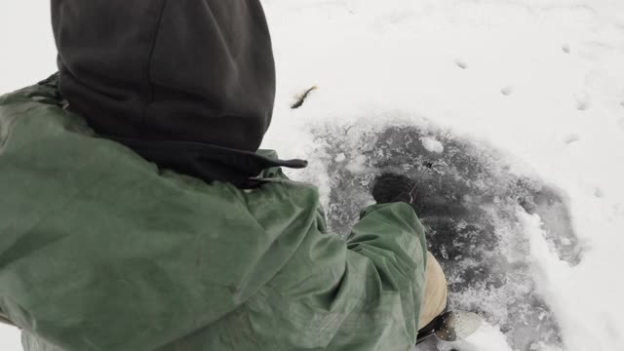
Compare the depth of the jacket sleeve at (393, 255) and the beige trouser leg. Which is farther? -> the beige trouser leg
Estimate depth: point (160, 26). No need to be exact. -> 80 centimetres
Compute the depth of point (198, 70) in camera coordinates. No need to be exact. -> 82 centimetres
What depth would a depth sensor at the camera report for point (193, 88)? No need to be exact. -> 82 centimetres
